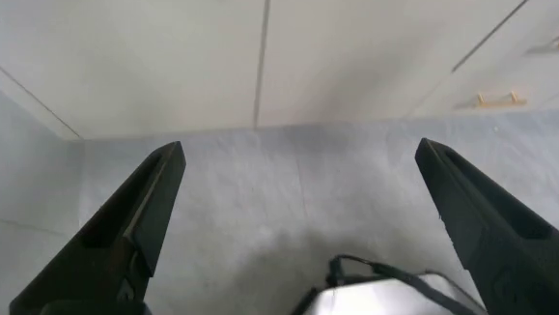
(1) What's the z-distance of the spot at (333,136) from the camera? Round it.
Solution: The spot at (333,136) sits about 0.93 m away.
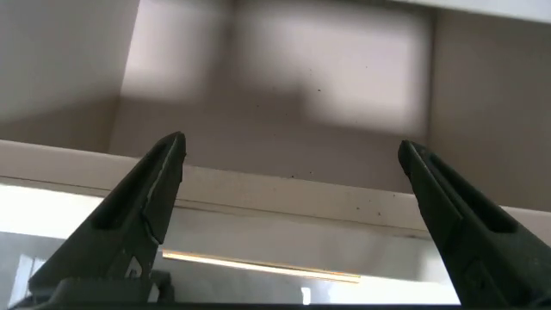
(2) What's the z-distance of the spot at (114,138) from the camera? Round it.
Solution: The spot at (114,138) sits about 0.29 m away.
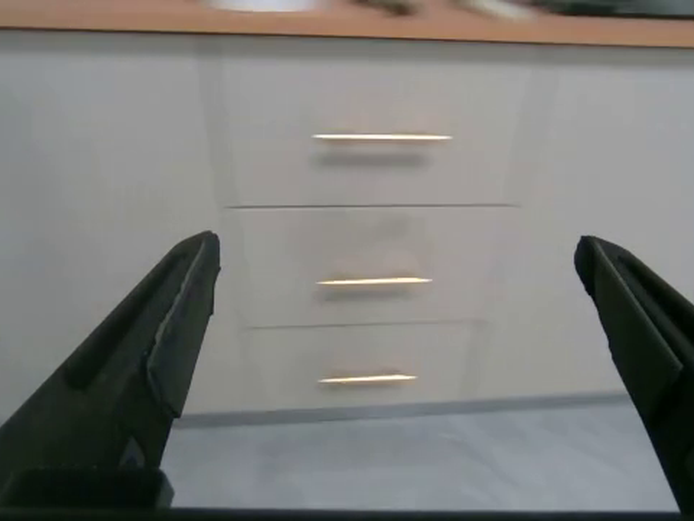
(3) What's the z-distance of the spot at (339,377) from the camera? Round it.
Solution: The spot at (339,377) sits about 0.92 m away.
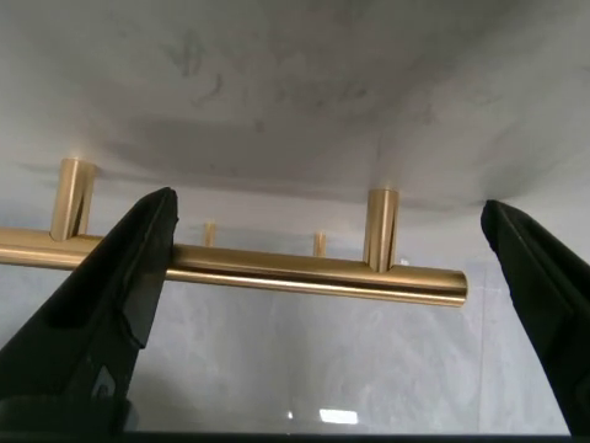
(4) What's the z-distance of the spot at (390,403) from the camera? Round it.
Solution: The spot at (390,403) sits about 0.52 m away.
